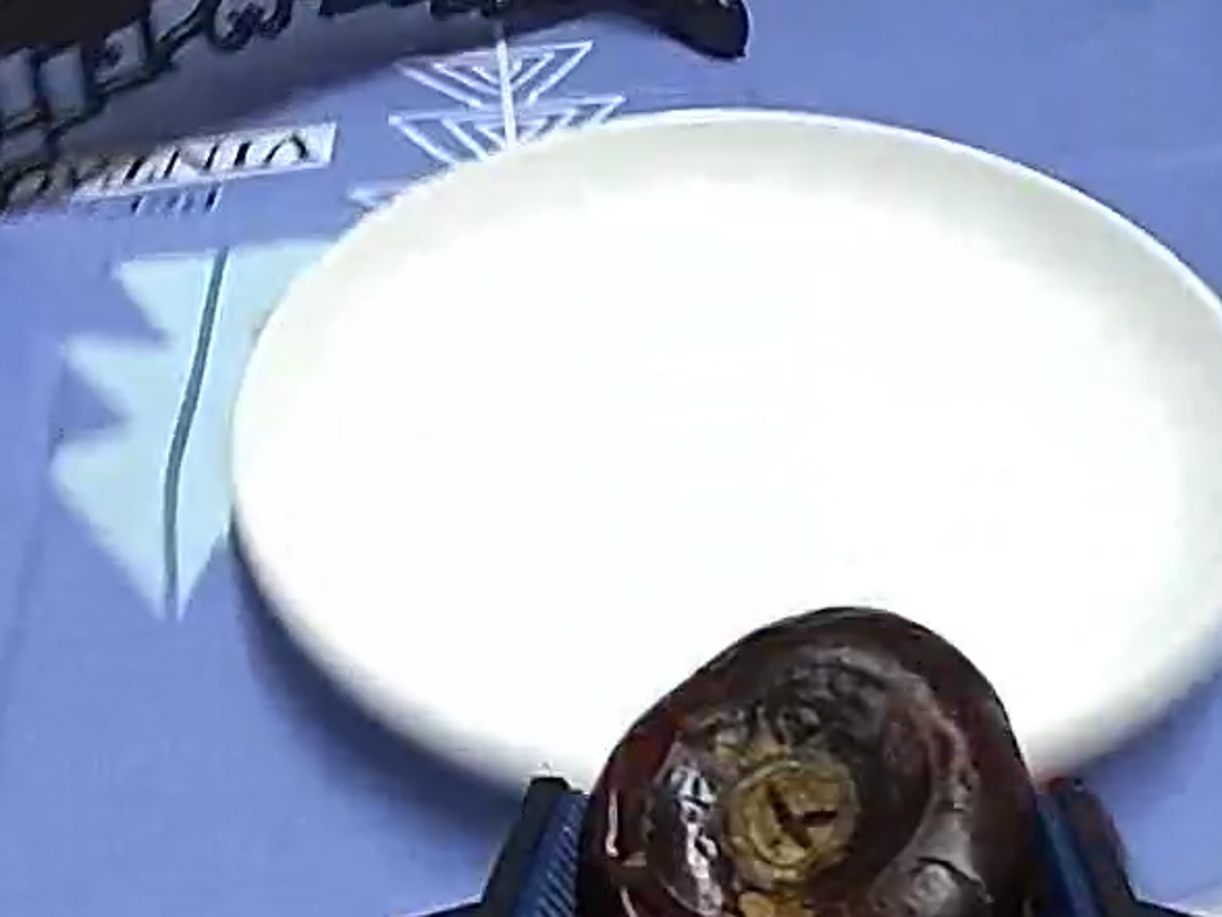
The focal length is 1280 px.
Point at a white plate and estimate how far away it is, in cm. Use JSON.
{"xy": [449, 298], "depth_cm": 35.2}
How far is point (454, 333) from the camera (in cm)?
34.6
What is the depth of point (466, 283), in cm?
35.7
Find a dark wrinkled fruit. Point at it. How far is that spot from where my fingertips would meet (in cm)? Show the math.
Where the fingertips would meet: at (803, 834), depth ≈ 13.1 cm
Dark wrinkled fruit: at (803, 828), depth ≈ 11.0 cm
Forward = object depth − fingertip depth = 11.0 − 13.1 = -2.1 cm
Right of the fingertips ≈ 0.0 cm
Down from the fingertips ≈ -0.6 cm
Total distance = √(forward² + right² + down²) = √((-2.1)² + 0.0² + (-0.6)²) = 2.2 cm
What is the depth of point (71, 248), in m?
0.393
